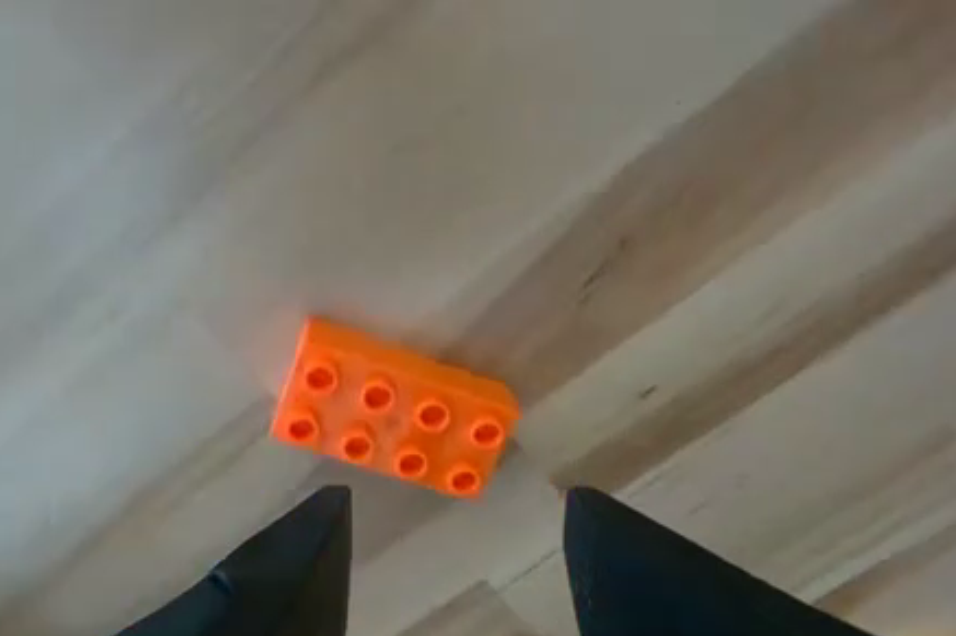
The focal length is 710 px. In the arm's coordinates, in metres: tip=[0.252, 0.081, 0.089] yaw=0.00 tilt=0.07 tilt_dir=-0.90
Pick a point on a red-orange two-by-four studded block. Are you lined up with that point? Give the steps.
Red-orange two-by-four studded block: pixel (383, 407)
Spot straight below the gripper: (428, 332)
Error right in the image ≈ -0.013 m
Error up in the image ≈ -0.015 m
Image right, in the arm's axes = (cos(yaw), sin(yaw)) = (cos(0.00), sin(0.00)) = (1.000, 0.000)
Image up, in the arm's axes = (-sin(yaw), cos(yaw)) = (0.000, 1.000)
Move = error right × image right + error up × image up = -0.013 × (1.000, 0.000) + (-0.015) × (0.000, 1.000) = (-0.013, -0.015) m
New position = tip + move = (0.252, 0.081) + (-0.013, -0.015) = (0.239, 0.066) m
Length of the move = √((-0.013)² + (-0.015)²) = 0.01985 m
Lined up (within 0.02 m)? 0.01985 < 0.02, so yes
